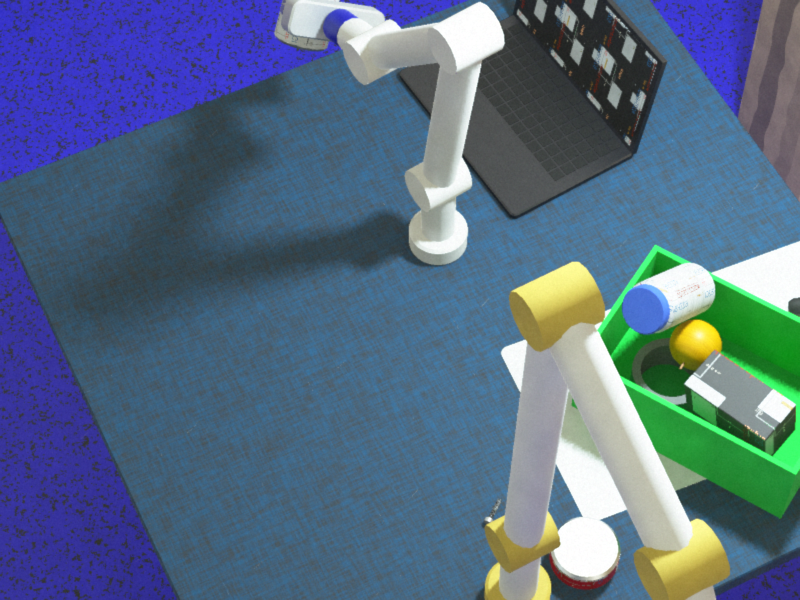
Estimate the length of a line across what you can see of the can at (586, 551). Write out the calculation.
True size: about 8.8 cm
Opposite edges: (575, 587), (596, 519)
Size in the image = sqrt((596 - 575)^2 + (587 - 519)^2) = 71 px
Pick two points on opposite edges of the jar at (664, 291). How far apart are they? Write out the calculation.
True size: about 6.4 cm
Opposite edges: (657, 275), (679, 322)
Size in the image = sqrt((679 - 657)^2 + (322 - 275)^2) = 52 px
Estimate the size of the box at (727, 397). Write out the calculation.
True size: about 13.9 cm
Opposite edges: (693, 374), (787, 438)
Size in the image = sqrt((787 - 693)^2 + (438 - 374)^2) = 114 px
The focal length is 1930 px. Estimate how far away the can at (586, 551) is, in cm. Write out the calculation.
Distance = focal length * true size / size in the image = 1930 * 8.8 / 71 = 239.2 cm
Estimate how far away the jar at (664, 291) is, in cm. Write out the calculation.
Distance = focal length * true size / size in the image = 1930 * 6.4 / 52 = 237.5 cm
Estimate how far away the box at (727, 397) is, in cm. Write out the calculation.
Distance = focal length * true size / size in the image = 1930 * 13.9 / 114 = 235.3 cm
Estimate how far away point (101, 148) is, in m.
2.722
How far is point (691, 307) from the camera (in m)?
2.390
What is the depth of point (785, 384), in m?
2.498
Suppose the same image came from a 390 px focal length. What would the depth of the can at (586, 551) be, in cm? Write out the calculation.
Distance = focal length * true size / size in the image = 390 * 8.8 / 71 = 48.3 cm
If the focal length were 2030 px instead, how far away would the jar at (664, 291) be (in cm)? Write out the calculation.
Distance = focal length * true size / size in the image = 2030 * 6.4 / 52 = 249.8 cm
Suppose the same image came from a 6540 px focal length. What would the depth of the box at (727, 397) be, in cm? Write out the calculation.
Distance = focal length * true size / size in the image = 6540 * 13.9 / 114 = 797.4 cm
